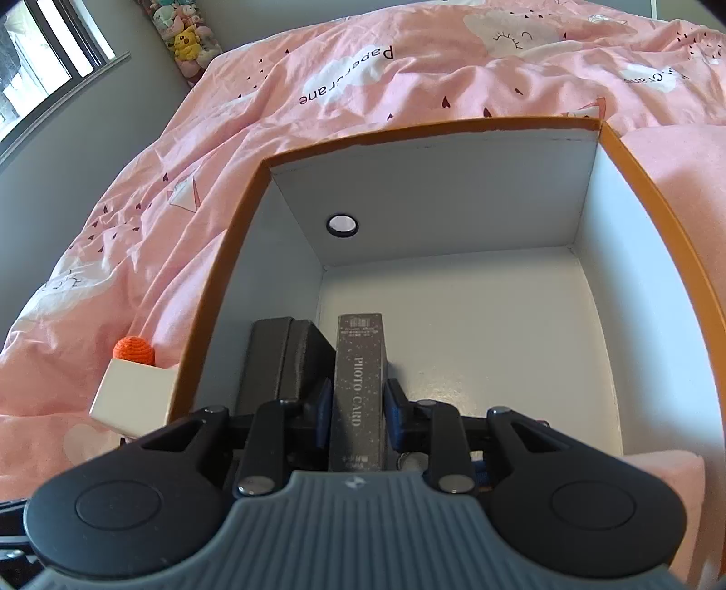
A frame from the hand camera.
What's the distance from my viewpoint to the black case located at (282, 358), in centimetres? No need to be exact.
16 cm.
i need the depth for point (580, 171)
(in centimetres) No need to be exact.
17 cm.
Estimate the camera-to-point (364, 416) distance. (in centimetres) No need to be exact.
12 cm.
